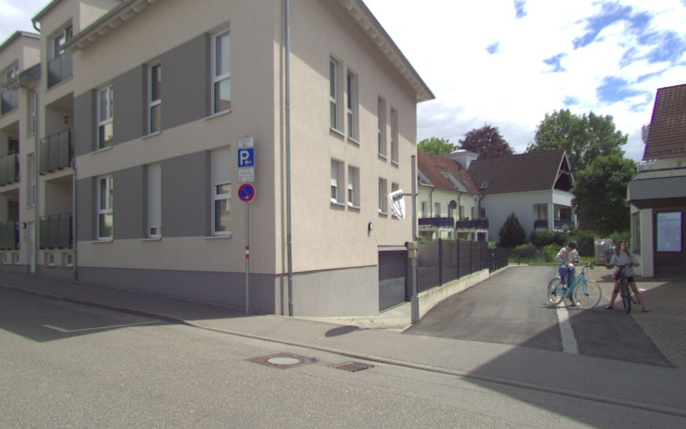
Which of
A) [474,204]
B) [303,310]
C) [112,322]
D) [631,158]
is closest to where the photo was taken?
[112,322]

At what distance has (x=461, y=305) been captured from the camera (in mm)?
10676

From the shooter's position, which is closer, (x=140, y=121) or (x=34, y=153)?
(x=140, y=121)

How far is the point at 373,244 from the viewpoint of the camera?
17001 mm

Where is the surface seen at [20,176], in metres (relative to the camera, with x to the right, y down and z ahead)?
(-13.87, -1.58, 21.23)

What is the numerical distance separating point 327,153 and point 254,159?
308 cm

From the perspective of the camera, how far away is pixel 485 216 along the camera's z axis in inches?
2192

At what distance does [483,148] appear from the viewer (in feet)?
259

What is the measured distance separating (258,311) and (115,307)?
3.67 metres

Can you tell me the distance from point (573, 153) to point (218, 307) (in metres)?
67.2

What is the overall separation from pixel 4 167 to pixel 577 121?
68096 mm

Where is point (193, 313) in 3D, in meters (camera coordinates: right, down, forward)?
(-3.21, 2.07, 10.69)

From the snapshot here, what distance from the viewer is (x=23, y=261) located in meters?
20.7

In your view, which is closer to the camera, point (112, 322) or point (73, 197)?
point (112, 322)

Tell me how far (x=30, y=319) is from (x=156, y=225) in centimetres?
451

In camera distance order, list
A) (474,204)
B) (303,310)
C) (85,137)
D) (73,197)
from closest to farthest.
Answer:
(303,310), (85,137), (73,197), (474,204)

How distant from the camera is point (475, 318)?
30.1 feet

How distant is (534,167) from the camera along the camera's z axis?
55000 millimetres

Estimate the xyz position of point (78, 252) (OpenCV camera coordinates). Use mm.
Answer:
(-9209, 1272, 17198)

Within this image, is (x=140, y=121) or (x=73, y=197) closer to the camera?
(x=140, y=121)

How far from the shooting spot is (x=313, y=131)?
42.0ft

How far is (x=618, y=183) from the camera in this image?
43428 mm

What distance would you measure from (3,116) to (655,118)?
133 feet
